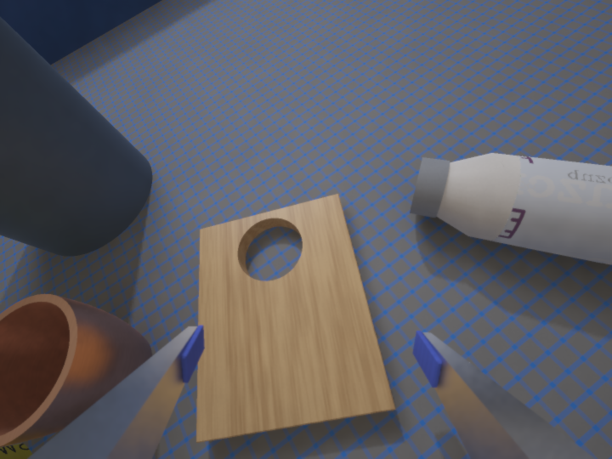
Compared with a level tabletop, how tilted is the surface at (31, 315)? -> 88°.
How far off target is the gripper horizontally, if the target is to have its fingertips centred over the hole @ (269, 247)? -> 0.061 metres.
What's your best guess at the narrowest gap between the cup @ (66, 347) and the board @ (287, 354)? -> 0.030 metres.
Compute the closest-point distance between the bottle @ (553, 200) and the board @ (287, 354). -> 0.034 metres.
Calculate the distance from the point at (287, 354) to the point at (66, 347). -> 0.121 metres.
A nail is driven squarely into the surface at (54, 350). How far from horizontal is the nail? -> 11°.
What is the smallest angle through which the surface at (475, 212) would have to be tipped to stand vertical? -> 29°.
